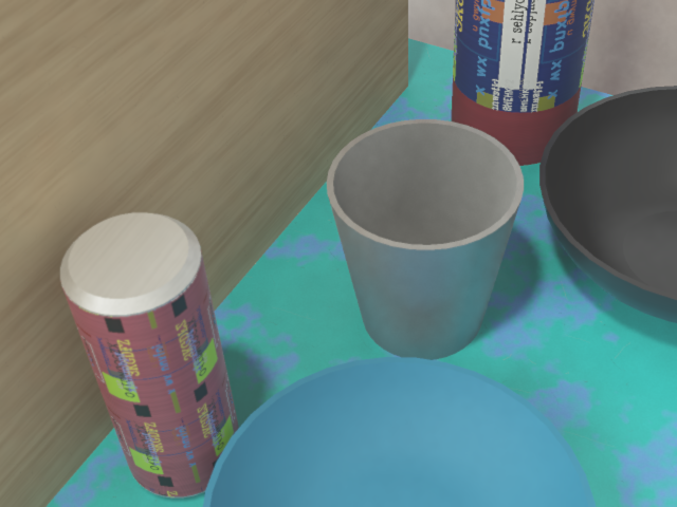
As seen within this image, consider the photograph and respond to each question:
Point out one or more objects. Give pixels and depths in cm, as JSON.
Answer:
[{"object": "bowl", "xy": [671, 202], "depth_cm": 55.9}, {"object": "cup", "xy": [424, 206], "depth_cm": 51.0}, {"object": "can", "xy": [153, 346], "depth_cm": 36.9}]

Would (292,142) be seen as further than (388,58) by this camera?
No

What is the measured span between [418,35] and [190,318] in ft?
2.383

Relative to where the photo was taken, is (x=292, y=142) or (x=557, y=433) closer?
(x=557, y=433)

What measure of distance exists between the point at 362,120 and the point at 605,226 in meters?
0.161

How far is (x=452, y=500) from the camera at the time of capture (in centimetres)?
43.6

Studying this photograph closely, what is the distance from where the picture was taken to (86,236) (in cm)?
37.7

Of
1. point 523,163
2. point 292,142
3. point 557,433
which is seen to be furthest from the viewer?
point 523,163

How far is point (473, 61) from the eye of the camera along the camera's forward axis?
0.558 meters

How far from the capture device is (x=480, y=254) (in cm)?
43.4

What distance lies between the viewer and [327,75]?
0.548m

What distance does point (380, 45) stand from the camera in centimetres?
59.6

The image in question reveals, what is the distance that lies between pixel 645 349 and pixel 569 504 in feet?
0.380

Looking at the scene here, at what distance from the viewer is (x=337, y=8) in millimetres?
533

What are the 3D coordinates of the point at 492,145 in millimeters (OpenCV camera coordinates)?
(72, -51, 468)

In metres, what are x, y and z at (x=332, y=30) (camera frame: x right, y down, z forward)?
(-0.003, -0.121, 0.536)

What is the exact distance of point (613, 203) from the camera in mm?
556

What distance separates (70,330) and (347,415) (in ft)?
0.429
